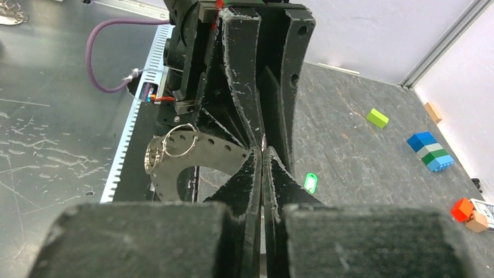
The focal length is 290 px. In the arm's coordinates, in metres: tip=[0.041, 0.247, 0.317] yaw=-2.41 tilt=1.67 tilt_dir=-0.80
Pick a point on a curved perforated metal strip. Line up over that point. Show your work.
Curved perforated metal strip: at (215, 153)
Where the gripper would land: below the image
Gap right in the image: about -0.019 m
Gap up in the image: about 0.030 m
Image right, in the arm's axes = (cos(yaw), sin(yaw)) = (cos(-2.41), sin(-2.41)) = (-0.744, -0.668)
Image up, in the arm's axes = (-sin(yaw), cos(yaw)) = (0.668, -0.744)
Move = gap right * image right + gap up * image up = -0.019 * (-0.744, -0.668) + 0.030 * (0.668, -0.744) = (0.034, -0.010) m
New position = tip + move = (0.041, 0.247) + (0.034, -0.010) = (0.075, 0.237) m
Length of the move = sqrt(0.034^2 + (-0.010)^2) = 0.035 m
Lined up before the move (within 0.02 m)? 0.035 >= 0.02, so no
